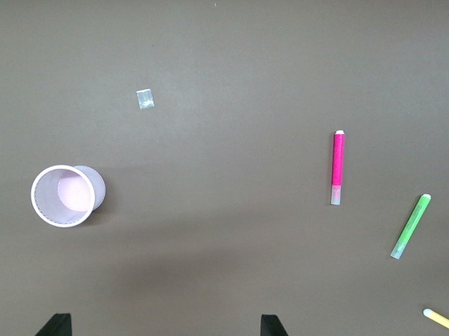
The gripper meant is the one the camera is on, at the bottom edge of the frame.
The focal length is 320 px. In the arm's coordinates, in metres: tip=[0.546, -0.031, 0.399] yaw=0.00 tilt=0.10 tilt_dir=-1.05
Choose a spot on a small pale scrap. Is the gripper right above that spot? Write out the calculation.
Small pale scrap: at (145, 98)
Going straight down, the gripper lands at: (170, 197)
Gap right in the picture ~ -0.037 m
Gap up in the picture ~ 0.168 m
Picture right, in the arm's axes = (cos(yaw), sin(yaw)) = (cos(0.00), sin(0.00)) = (1.000, 0.000)
Picture up, in the arm's axes = (-sin(yaw), cos(yaw)) = (0.000, 1.000)
Move = gap right * picture right + gap up * picture up = -0.037 * (1.000, 0.000) + 0.168 * (0.000, 1.000) = (-0.037, 0.168) m
Goal = tip + move = (0.546, -0.031) + (-0.037, 0.168) = (0.509, 0.137) m
Distance to move = sqrt((-0.037)**2 + 0.168**2) = 0.172 m
Lined up (within 0.02 m)? 0.172 >= 0.02, so no
